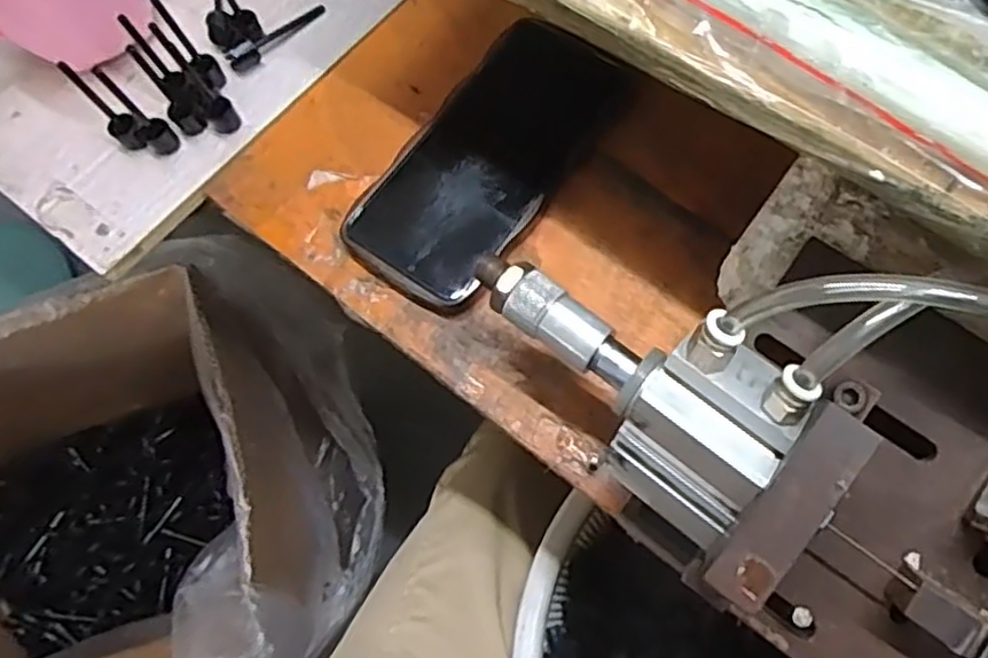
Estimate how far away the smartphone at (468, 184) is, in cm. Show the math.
Opposite edges: (582, 41), (388, 283)
Real span across the view ≈ 16.2 cm
Apparent span = √((582 − 388)² + (283 − 41)²) = 310 px
Focal length ≈ 730 px
Depth = focal length × real span ÷ apparent span = 730 × 16.2 ÷ 310 = 38.1 cm
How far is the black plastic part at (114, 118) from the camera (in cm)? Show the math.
Opposite edges: (63, 62), (132, 151)
Real span across the view ≈ 5.8 cm
Apparent span = √((132 − 63)² + (151 − 62)²) = 113 px
Depth = focal length × real span ÷ apparent span = 730 × 5.8 ÷ 113 = 37.5 cm
